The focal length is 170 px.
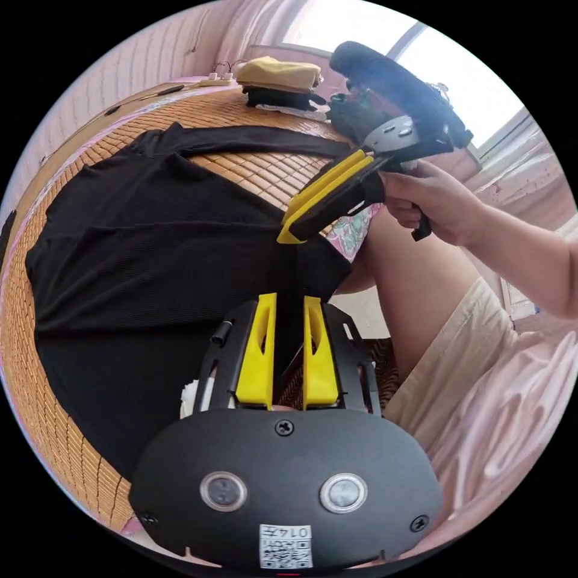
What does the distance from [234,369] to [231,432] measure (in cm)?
2.9

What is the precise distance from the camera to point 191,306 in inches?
6.76

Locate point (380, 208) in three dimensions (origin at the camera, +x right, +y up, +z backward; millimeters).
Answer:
(230, 222, -363)

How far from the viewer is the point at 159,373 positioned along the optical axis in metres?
0.144

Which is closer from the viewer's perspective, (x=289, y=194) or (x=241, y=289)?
(x=241, y=289)

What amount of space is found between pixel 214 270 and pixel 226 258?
0.021 metres

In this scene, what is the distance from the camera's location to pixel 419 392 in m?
0.177

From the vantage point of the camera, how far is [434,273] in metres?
0.213

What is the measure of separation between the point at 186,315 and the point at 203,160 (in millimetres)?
293

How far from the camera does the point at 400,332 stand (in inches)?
9.84

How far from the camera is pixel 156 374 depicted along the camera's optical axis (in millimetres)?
142

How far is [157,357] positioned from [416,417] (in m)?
0.351

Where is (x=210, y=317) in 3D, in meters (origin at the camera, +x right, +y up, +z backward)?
(-0.089, -0.025, -0.175)

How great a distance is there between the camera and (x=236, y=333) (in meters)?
0.086

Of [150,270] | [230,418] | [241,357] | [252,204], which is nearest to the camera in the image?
[230,418]

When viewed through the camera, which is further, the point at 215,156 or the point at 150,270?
the point at 215,156

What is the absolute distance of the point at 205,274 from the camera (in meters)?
0.185

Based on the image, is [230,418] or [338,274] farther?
[338,274]

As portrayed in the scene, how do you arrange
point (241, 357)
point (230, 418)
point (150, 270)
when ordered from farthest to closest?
point (150, 270), point (241, 357), point (230, 418)

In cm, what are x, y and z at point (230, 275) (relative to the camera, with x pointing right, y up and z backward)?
(-7.1, 2.3, -19.2)

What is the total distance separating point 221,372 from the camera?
0.067 metres

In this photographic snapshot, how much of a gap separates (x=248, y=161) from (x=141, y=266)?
0.893ft
